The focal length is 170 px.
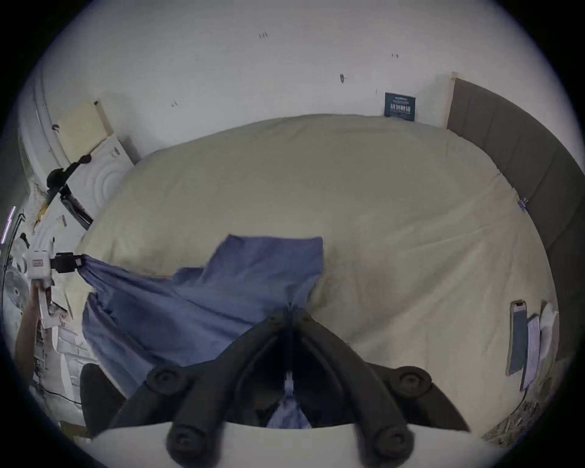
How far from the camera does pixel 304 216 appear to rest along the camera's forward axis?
31.0cm

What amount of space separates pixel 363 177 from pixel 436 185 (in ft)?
0.607

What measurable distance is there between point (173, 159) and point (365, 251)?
91.1cm

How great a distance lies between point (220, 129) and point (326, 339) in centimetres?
113.7

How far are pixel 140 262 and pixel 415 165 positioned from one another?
726mm

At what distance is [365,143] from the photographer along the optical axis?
0.449 m

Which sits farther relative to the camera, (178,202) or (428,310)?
(178,202)

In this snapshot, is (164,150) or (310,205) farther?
(164,150)

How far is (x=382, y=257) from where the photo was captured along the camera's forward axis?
0.239 m

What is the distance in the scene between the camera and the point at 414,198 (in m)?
0.292

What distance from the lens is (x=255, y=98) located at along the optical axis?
0.714 m

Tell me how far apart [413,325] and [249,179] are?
438 mm

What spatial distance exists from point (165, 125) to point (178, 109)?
0.570 feet

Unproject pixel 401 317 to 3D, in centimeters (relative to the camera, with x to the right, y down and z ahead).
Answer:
(14.5, 11.0, 18.5)

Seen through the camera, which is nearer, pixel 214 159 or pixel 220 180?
pixel 220 180

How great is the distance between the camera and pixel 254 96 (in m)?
0.702

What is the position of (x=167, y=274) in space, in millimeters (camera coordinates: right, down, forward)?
(-247, 79, 277)

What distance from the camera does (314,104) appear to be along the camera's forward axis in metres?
0.717

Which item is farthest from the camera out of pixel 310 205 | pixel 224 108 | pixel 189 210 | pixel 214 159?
pixel 224 108

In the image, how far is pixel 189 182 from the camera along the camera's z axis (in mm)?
467

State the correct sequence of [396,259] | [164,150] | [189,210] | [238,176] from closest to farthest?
[396,259], [189,210], [238,176], [164,150]

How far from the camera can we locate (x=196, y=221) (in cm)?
35.0

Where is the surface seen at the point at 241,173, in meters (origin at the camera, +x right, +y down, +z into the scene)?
(-0.135, -0.161, 0.431)
